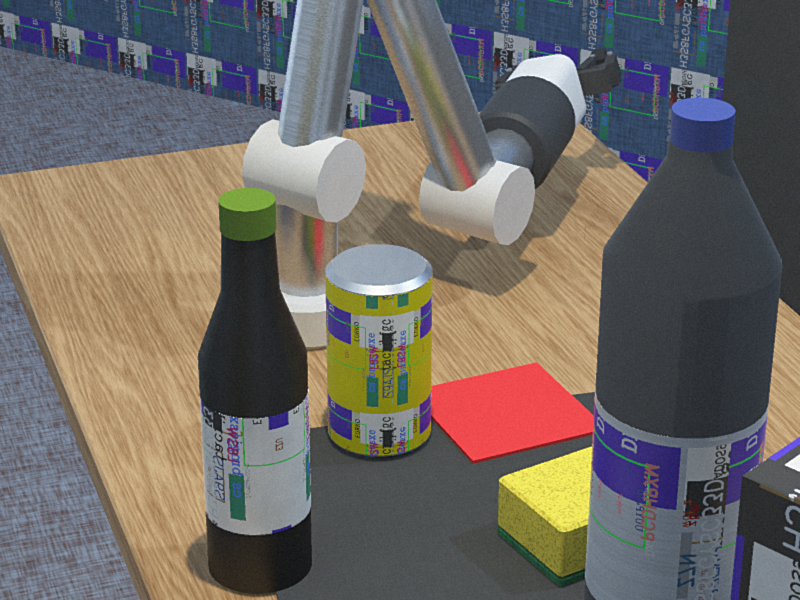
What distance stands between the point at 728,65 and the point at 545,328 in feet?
1.765

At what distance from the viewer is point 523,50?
3.906 metres

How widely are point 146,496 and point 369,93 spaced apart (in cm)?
297.7

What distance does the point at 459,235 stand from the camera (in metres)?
1.551

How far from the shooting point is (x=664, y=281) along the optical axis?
3.108 ft

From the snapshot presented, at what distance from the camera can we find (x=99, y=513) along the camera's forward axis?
2.902m

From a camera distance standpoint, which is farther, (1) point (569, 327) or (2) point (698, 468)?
(1) point (569, 327)

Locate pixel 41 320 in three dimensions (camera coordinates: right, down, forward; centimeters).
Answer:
(-25.6, 1.5, 142.4)

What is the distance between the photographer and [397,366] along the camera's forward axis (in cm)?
122.2

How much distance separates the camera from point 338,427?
49.34 inches

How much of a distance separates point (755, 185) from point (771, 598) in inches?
39.72

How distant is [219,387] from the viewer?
107.0 centimetres

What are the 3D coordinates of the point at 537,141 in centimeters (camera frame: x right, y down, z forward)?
(10.2, -11.8, 148.2)

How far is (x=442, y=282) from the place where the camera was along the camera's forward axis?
4.850 feet

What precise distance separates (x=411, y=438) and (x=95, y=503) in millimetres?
1748

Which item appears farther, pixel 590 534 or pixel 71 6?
pixel 71 6

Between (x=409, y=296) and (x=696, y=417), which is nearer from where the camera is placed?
(x=696, y=417)
